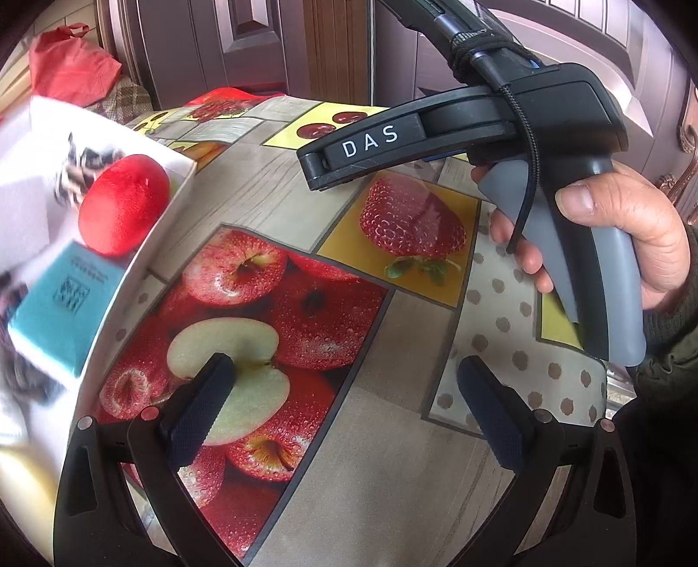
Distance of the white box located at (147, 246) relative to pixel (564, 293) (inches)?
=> 10 in
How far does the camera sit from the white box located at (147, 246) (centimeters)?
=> 14 cm
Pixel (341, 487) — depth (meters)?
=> 0.09 m
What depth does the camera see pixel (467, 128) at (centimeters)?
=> 7 cm
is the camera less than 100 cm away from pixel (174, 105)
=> yes
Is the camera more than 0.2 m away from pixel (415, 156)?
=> no
